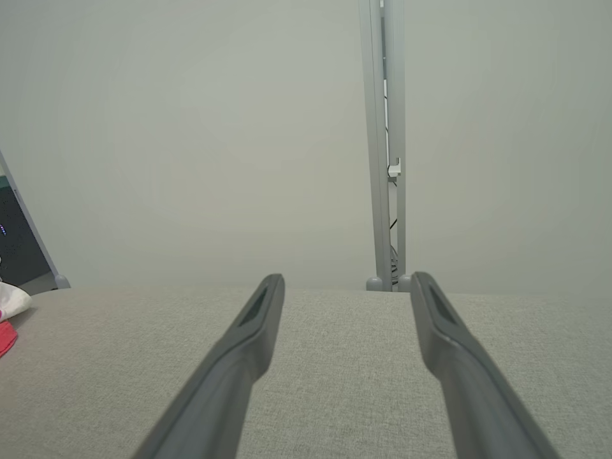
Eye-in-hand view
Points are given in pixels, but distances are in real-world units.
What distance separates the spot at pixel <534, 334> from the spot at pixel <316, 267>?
48.2 centimeters
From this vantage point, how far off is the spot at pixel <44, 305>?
53.1 centimeters
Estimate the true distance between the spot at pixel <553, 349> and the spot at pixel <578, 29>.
49.3 centimeters
